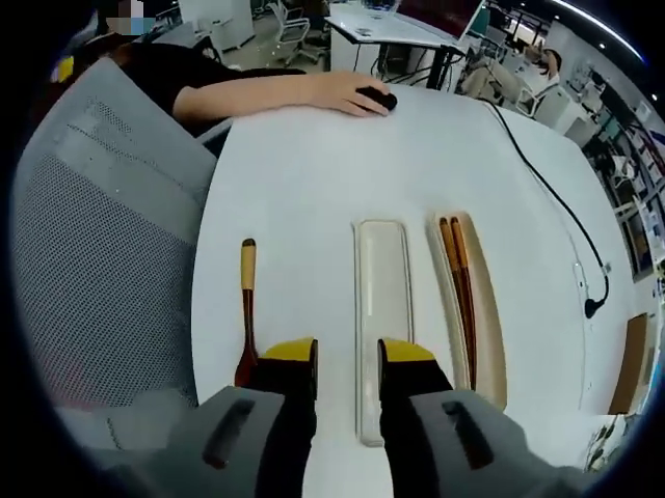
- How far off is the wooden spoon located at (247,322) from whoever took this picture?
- It's about 18.7 cm away.
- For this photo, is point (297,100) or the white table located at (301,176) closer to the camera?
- The white table located at (301,176) is nearer the lens.
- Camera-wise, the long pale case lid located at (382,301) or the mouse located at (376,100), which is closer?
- That's the long pale case lid.
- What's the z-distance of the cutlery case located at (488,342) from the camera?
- I'd say 16.8 cm.
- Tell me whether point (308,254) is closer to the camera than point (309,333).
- no
